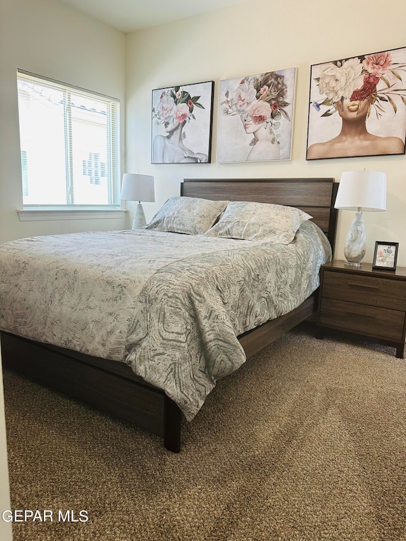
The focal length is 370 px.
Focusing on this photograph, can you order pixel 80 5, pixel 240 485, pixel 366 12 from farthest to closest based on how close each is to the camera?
pixel 80 5 > pixel 366 12 > pixel 240 485

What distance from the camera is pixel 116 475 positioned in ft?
4.50

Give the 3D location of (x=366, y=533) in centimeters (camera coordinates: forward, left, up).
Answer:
(116, -50, -81)

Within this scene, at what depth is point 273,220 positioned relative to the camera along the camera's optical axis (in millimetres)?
2805

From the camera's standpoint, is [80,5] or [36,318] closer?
[36,318]

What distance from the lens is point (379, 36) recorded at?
2.79 meters

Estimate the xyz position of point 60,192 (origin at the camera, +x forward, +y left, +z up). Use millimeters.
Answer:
(3678, 1398, 766)

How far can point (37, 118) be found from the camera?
3.39m

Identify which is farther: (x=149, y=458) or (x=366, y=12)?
(x=366, y=12)

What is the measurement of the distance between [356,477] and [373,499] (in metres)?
0.11

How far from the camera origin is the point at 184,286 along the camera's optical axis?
1.50 m

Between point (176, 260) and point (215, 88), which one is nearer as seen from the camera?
point (176, 260)

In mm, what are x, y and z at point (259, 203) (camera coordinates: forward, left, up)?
(3061, -464, 544)

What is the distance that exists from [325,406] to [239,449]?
1.90 ft

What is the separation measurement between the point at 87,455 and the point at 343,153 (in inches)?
108

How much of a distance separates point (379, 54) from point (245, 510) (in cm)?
307

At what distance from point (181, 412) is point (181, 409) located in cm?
15

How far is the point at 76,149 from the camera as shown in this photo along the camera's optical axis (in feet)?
12.5

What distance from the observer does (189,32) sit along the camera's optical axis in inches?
145

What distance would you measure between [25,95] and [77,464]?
3.12 m

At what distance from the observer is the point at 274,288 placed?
215 centimetres

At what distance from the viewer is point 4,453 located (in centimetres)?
69

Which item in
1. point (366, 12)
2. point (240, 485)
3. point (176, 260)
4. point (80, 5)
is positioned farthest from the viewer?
point (80, 5)
